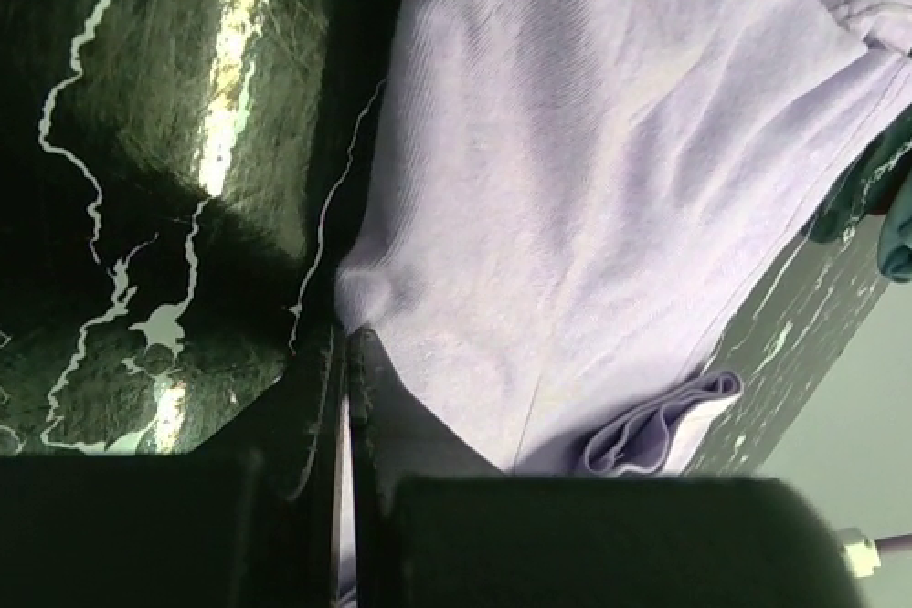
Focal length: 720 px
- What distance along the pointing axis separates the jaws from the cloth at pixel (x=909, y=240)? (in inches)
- 7.7 inches
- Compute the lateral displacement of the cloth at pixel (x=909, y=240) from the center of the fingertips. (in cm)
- 33.4 centimeters to the right
